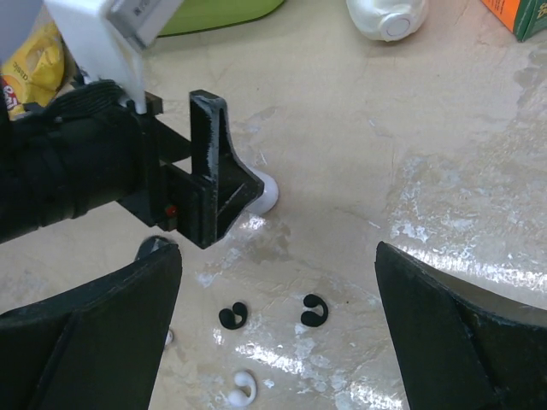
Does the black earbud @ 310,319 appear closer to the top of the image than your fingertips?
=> No.
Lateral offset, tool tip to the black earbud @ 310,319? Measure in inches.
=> The lateral move that lines the hand up with the black earbud @ 310,319 is 1.1 in to the right.
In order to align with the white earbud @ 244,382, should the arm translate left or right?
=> To bring the tool in line with the white earbud @ 244,382, nudge it left.
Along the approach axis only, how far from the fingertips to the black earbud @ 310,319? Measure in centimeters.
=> The fingertips would draw level with the black earbud @ 310,319 after a forward move of 2.8 cm.
